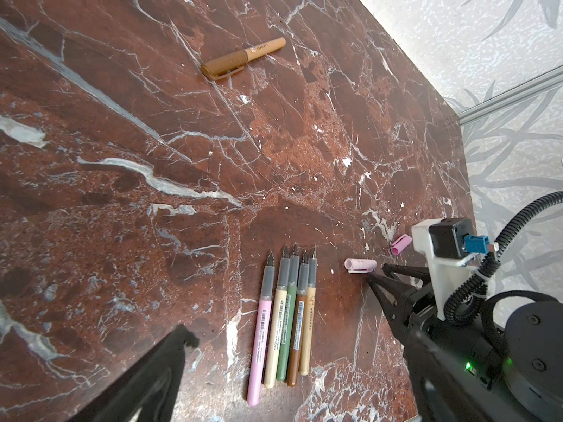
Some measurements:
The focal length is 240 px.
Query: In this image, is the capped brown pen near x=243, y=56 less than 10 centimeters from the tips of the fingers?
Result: No
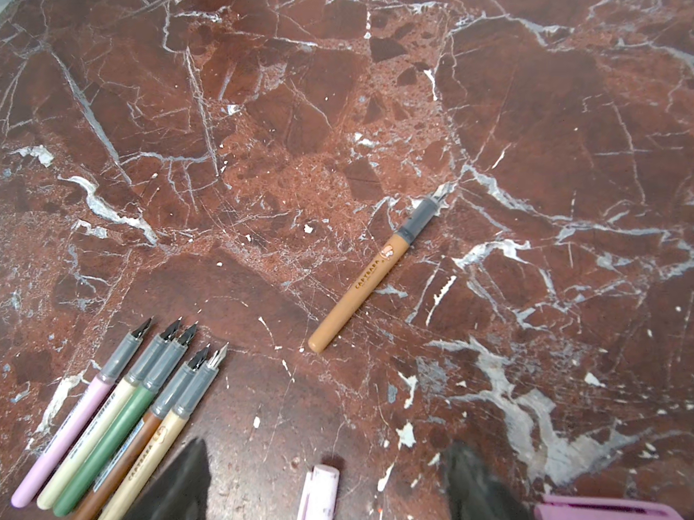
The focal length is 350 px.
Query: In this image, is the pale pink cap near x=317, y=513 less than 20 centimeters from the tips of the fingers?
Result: Yes
